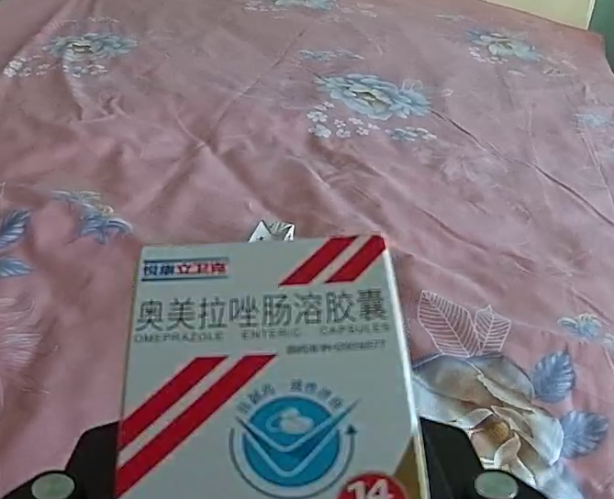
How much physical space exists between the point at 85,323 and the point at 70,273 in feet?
0.255

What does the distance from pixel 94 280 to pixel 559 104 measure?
3.592 feet

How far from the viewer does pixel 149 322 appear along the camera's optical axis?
8.7 cm

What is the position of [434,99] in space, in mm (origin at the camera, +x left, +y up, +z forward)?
(-254, 295, 1068)

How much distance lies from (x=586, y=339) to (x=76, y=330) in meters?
0.535

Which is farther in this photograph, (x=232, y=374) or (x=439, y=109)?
(x=439, y=109)

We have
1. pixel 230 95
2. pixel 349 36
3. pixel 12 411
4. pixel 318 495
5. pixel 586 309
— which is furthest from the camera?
pixel 349 36

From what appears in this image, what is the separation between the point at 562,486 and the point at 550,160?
2.148ft

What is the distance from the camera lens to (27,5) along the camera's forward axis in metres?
1.308

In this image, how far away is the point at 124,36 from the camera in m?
1.179

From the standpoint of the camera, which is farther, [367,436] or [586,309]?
[586,309]

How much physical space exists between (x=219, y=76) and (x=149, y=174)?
0.383 metres

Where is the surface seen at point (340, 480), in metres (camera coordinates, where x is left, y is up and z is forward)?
(-0.005, -0.031, 0.072)

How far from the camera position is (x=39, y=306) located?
1.687ft

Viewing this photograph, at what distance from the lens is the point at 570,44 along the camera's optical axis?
1670 mm

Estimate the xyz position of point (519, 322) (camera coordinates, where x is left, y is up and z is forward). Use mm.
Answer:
(-233, -80, 584)

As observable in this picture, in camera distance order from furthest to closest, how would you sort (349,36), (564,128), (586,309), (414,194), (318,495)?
(349,36) → (564,128) → (414,194) → (586,309) → (318,495)

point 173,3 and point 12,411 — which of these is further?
point 173,3

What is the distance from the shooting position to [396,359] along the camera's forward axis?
84 mm

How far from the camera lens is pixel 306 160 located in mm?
810

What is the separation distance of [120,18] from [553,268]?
1169 mm

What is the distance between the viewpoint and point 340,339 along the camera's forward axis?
0.086 m

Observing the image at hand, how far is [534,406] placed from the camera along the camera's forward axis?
1.631 ft
